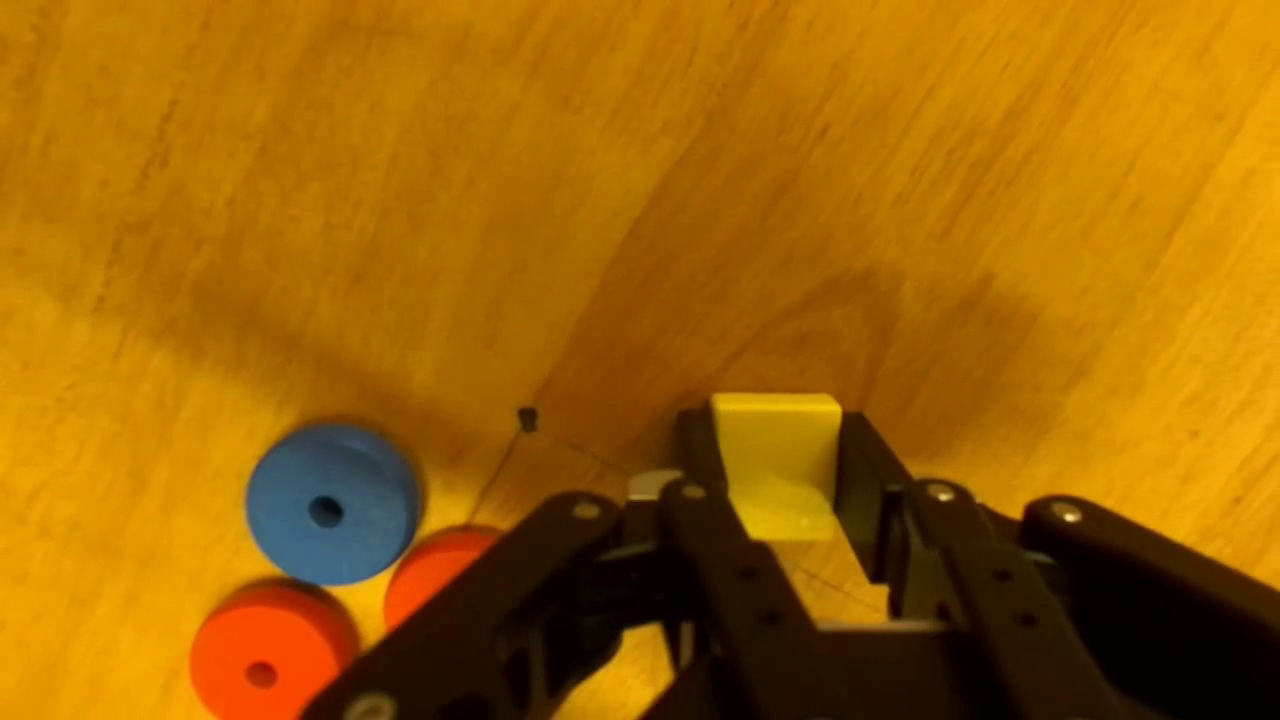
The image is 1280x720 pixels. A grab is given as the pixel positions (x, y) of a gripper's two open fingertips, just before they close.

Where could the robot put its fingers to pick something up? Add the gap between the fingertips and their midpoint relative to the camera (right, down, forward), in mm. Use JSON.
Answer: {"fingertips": [[231, 420], [473, 600]], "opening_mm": 70, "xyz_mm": [-68, 35, 174]}

